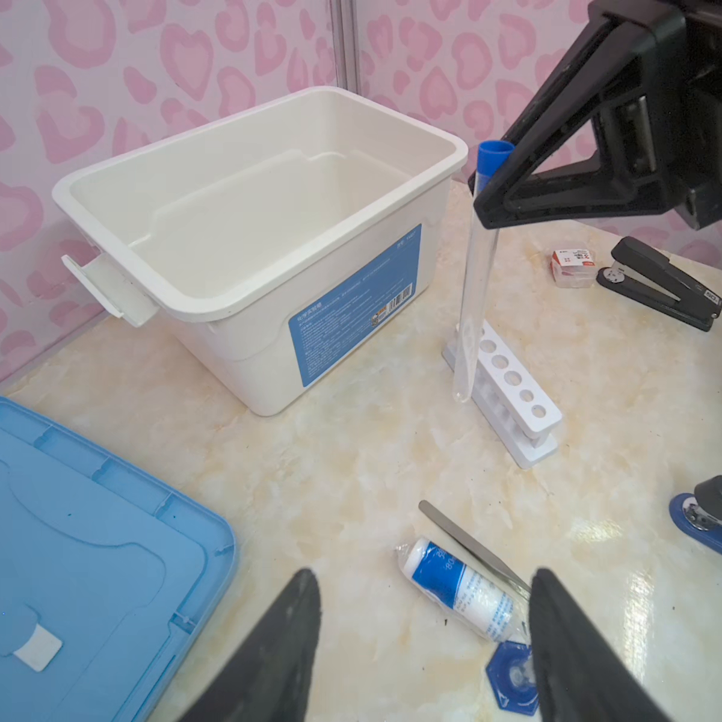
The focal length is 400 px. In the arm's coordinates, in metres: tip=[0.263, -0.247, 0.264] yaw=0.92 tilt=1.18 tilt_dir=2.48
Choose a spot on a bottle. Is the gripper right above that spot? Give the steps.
Bottle: at (461, 588)
Spot straight below the gripper: (404, 687)
Offset right in the image ≈ 0.041 m
Offset up in the image ≈ 0.054 m
Image right, in the arm's axes = (cos(yaw), sin(yaw)) = (cos(0.92), sin(0.92)) = (0.606, 0.796)
Image up, in the arm's axes = (-sin(yaw), cos(yaw)) = (-0.796, 0.606)
Move = offset right × image right + offset up × image up = 0.041 × (0.606, 0.796) + 0.054 × (-0.796, 0.606) = (-0.018, 0.065) m
New position = tip + move = (0.263, -0.247) + (-0.018, 0.065) = (0.245, -0.182) m
Length of the move = √((-0.018)² + 0.065²) = 0.067 m
Lined up (within 0.02 m)? 0.067 ≥ 0.02, so no
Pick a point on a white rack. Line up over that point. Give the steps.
White rack: at (514, 381)
Spot straight below the gripper: (404, 687)
Offset right in the image ≈ 0.103 m
Offset up in the image ≈ 0.222 m
Image right, in the arm's axes = (cos(yaw), sin(yaw)) = (cos(0.92), sin(0.92)) = (0.606, 0.796)
Image up, in the arm's axes = (-sin(yaw), cos(yaw)) = (-0.796, 0.606)
Move = offset right × image right + offset up × image up = 0.103 × (0.606, 0.796) + 0.222 × (-0.796, 0.606) = (-0.114, 0.217) m
New position = tip + move = (0.263, -0.247) + (-0.114, 0.217) = (0.149, -0.030) m
Length of the move = √((-0.114)² + 0.217²) = 0.245 m
Lined up before moving (within 0.02 m)? 0.245 ≥ 0.02, so no
